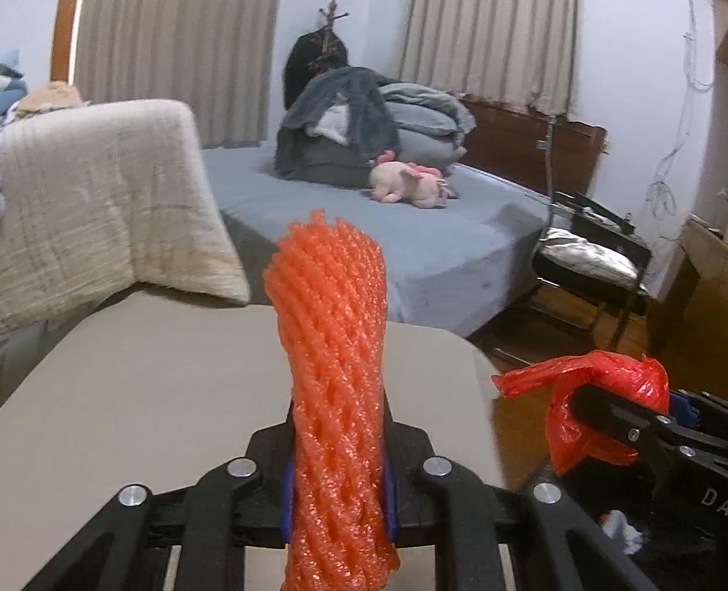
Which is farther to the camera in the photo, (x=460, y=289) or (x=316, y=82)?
(x=316, y=82)

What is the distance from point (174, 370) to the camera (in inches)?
14.86

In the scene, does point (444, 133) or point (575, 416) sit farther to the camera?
point (444, 133)

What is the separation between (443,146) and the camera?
4.569ft

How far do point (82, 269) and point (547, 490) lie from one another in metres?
0.535

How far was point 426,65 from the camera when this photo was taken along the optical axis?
243.0 centimetres

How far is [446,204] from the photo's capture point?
133.2 cm

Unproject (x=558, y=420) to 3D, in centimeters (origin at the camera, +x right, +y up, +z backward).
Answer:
(8.7, -5.4, -13.8)

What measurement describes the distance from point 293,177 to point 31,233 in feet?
4.182

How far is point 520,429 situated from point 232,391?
956 millimetres

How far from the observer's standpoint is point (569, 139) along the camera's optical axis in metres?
1.949

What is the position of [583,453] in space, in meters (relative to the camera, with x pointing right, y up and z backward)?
(0.102, -0.070, -0.132)

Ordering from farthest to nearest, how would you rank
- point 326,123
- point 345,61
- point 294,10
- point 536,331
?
point 345,61 → point 294,10 → point 536,331 → point 326,123

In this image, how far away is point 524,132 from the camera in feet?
7.081

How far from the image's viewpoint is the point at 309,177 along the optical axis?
1.520 meters

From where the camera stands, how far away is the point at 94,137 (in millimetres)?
326

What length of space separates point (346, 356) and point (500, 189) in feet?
6.842

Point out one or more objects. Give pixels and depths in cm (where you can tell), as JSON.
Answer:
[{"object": "cream quilt", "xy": [102, 198], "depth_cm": 37.0}, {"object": "beige covered table", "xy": [149, 393], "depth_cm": 34.0}, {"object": "orange foam fruit net", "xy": [332, 405]}]
